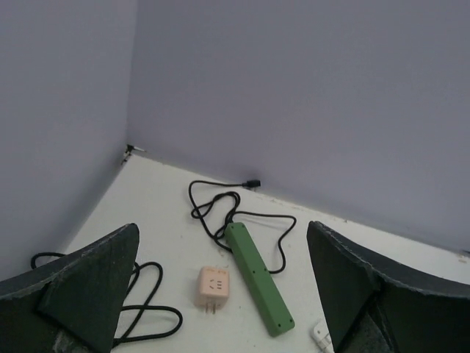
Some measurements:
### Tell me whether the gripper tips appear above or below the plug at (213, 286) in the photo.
above

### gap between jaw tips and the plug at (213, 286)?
16.3 inches

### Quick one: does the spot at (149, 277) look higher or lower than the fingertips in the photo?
lower

